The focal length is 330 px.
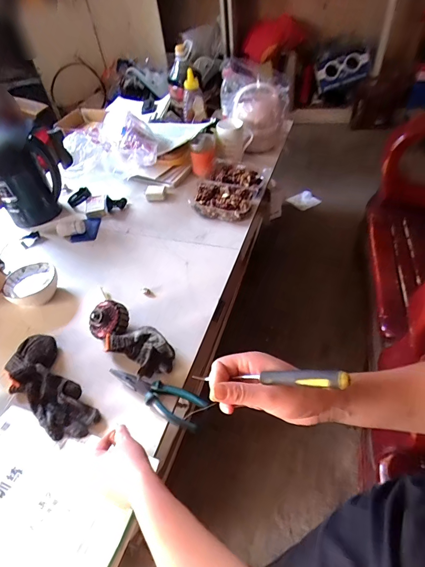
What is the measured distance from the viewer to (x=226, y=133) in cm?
97.3

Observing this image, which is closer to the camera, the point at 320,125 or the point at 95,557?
the point at 95,557

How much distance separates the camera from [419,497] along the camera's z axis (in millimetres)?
428

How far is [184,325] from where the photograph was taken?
0.69m

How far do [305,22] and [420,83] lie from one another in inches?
34.94

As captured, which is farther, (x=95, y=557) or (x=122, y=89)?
(x=122, y=89)

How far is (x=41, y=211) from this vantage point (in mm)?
931

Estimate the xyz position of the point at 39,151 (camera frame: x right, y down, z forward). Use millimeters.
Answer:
(-451, -344, 869)

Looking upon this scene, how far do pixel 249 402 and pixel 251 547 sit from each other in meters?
0.65

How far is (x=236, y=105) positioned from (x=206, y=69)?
736 mm

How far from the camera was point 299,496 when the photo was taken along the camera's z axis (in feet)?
2.72

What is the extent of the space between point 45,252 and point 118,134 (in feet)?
1.26

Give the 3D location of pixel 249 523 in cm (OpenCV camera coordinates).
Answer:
(8.8, 56.8, 79.0)

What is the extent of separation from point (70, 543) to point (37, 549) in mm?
40

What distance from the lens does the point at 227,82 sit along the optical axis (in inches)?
39.62

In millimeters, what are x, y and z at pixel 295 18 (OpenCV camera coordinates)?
(371, -1178, 1486)

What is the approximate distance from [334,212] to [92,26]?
1593 millimetres

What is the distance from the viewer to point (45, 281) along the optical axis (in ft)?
2.41

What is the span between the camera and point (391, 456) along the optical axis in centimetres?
62.7

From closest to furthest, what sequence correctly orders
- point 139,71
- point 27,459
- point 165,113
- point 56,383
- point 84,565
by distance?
point 84,565, point 27,459, point 56,383, point 165,113, point 139,71

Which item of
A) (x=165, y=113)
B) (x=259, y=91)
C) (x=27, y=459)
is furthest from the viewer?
(x=165, y=113)

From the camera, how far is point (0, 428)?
542 millimetres

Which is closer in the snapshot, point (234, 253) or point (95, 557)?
point (95, 557)
